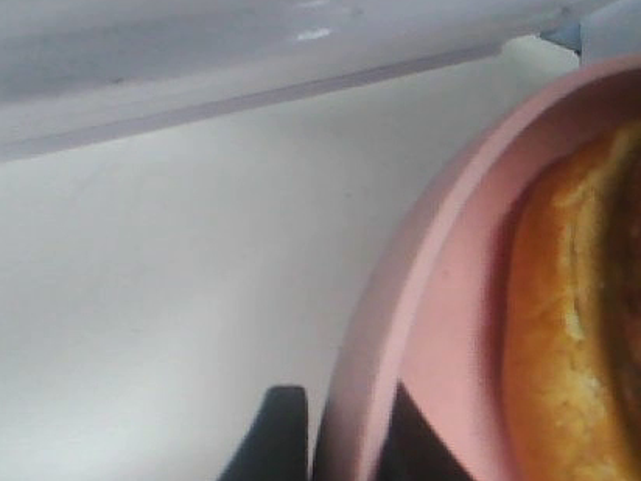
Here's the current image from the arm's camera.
> distance camera the point at (333, 424)
A. 5.8 centimeters
B. 10.1 centimeters
B.
> From where this photo was taken, how far away is the point at (305, 30)?
A. 52.1 centimeters
B. 113.3 centimeters
C. 24.0 centimeters
C.
> Estimate the depth separation of the point at (490, 100) relative to the point at (8, 341).
A. 9.6 centimeters
B. 5.1 centimeters
C. 18.0 centimeters
D. 2.7 centimeters
A.
> Figure out whether the point at (173, 422) or the point at (329, 129) is nearer the camera.
A. the point at (173, 422)
B. the point at (329, 129)
A.
> How far is it from the point at (593, 312) over to the point at (305, 30)?
A. 9.3 centimeters
B. 14.6 centimeters
B.
> What depth would a depth sensor at the camera report for the point at (593, 312)?
A. 38.6 centimeters
B. 12.5 centimeters
C. 22.0 centimeters
D. 7.1 centimeters
B.
> If you measured straight from the point at (8, 341) to the point at (173, 422) with a ruler, what would you get?
A. 7.1 centimeters
B. 4.6 centimeters
C. 3.1 centimeters
D. 10.7 centimeters
B.
